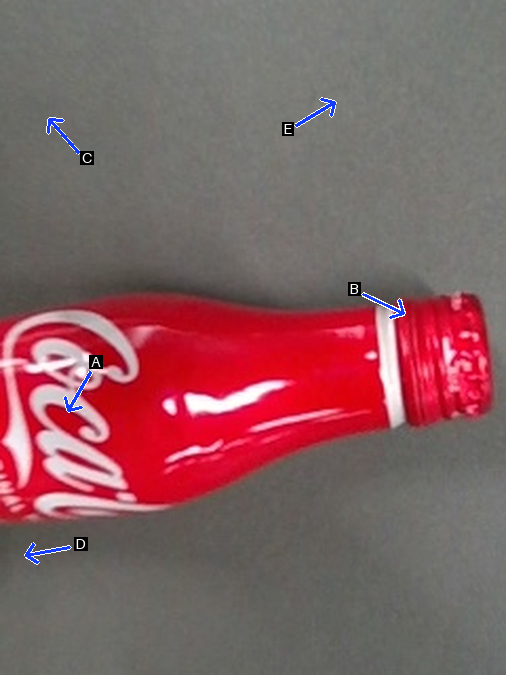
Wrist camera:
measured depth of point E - 20.1 cm.
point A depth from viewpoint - 16.5 cm.
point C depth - 21.4 cm.
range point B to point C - 10.8 cm.
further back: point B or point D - Point D.
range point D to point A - 8.2 cm.
